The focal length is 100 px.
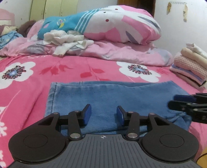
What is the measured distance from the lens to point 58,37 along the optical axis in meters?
0.495

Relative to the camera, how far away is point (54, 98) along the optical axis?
161 millimetres

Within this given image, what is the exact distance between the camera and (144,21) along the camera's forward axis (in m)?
0.559

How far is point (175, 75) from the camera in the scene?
0.547m

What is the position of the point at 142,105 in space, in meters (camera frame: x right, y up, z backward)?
(0.087, -0.046, -0.202)

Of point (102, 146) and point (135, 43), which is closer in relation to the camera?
point (102, 146)

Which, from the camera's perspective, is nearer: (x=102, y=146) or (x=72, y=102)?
(x=102, y=146)

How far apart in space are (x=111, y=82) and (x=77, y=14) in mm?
678

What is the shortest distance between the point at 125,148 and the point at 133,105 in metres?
0.155

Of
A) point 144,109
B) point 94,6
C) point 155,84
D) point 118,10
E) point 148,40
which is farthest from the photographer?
point 94,6

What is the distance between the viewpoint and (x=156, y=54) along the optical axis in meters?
0.670

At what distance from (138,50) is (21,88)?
29.04 inches

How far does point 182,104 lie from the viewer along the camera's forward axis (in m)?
0.136

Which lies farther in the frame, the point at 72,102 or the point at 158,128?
the point at 72,102

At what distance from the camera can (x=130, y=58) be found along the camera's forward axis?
54.1 centimetres

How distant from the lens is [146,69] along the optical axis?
0.506 metres

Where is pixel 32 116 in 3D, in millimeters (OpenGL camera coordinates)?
(-140, -61, -146)

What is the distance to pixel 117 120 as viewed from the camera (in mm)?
148

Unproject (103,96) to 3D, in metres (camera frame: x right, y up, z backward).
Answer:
(-0.001, -0.024, -0.199)

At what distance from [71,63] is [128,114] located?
1.261ft

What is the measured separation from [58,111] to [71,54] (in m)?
0.459

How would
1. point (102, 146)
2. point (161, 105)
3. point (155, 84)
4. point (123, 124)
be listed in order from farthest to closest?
1. point (155, 84)
2. point (161, 105)
3. point (123, 124)
4. point (102, 146)

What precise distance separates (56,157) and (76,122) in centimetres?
4.1
